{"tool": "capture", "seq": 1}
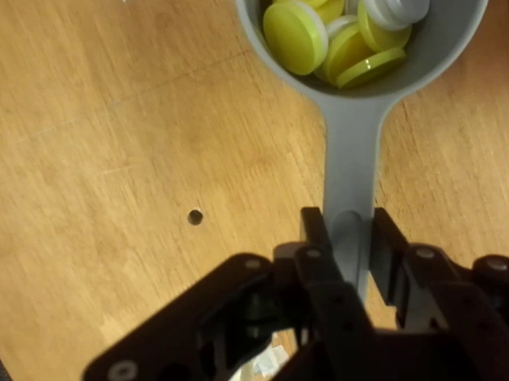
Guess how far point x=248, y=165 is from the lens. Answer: Measured from the camera, point x=248, y=165 is 0.255 metres away.
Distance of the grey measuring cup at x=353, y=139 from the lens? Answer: The camera sees the grey measuring cup at x=353, y=139 at a depth of 0.147 metres.
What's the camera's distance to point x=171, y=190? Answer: Along the camera's viewing axis, point x=171, y=190 is 0.256 metres out.
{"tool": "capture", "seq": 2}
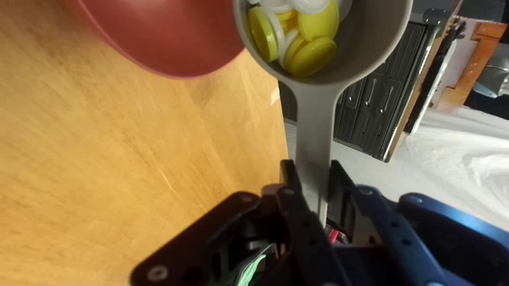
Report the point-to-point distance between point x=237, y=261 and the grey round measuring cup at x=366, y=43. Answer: The straight-line distance between point x=237, y=261 and the grey round measuring cup at x=366, y=43 is 0.129 metres.
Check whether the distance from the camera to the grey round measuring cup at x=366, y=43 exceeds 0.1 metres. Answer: yes
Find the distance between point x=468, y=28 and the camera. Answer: Point x=468, y=28 is at a depth of 1.331 metres.
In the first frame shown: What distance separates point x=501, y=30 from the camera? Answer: The distance between the camera and point x=501, y=30 comes out to 0.243 metres.
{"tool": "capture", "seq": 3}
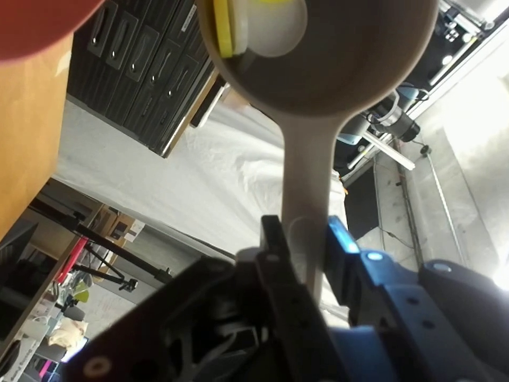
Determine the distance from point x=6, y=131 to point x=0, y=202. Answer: The direct distance between point x=6, y=131 and point x=0, y=202 works out to 0.128 metres.
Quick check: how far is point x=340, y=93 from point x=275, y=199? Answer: The 3D distance between point x=340, y=93 and point x=275, y=199 comes to 2.139 metres.
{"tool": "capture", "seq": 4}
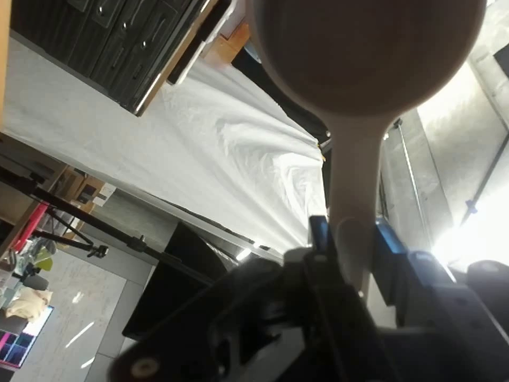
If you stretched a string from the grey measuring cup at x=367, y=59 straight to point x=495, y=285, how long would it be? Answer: The distance from the grey measuring cup at x=367, y=59 to point x=495, y=285 is 0.101 metres.
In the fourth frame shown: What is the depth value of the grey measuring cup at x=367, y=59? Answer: Along the camera's viewing axis, the grey measuring cup at x=367, y=59 is 0.161 metres out.
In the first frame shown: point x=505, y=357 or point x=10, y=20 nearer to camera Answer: In the depth comparison of point x=505, y=357 and point x=10, y=20, the closer one is point x=505, y=357.
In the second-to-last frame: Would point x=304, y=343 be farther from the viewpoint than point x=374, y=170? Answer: no
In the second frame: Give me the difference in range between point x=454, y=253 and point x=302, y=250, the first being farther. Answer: Behind point x=302, y=250, at a greater camera distance, sits point x=454, y=253, by 0.021 metres.
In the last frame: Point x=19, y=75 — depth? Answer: Along the camera's viewing axis, point x=19, y=75 is 1.578 metres out.
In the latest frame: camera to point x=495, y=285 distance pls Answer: The scene depth at point x=495, y=285 is 0.108 metres.
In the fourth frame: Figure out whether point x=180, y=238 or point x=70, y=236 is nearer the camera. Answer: Of point x=70, y=236 and point x=180, y=238, the camera is closer to point x=180, y=238.
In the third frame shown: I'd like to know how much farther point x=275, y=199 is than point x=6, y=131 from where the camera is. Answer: The difference in camera distance, point x=275, y=199 minus point x=6, y=131, is 1.978 metres.
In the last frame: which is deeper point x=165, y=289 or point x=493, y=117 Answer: Of point x=165, y=289 and point x=493, y=117, the more remote from the camera is point x=493, y=117.
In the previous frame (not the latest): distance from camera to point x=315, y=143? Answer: Point x=315, y=143 lies at roughly 0.150 metres from the camera.
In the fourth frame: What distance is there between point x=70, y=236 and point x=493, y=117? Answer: Point x=493, y=117 lies at a distance from point x=70, y=236 of about 3.760 metres.
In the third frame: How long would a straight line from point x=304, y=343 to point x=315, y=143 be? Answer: As the crow flies, point x=304, y=343 to point x=315, y=143 is 0.086 metres.
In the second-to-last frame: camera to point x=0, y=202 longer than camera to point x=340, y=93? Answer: yes
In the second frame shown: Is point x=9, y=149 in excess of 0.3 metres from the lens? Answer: no
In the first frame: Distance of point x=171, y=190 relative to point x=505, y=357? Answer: The straight-line distance between point x=505, y=357 and point x=171, y=190 is 0.206 metres.
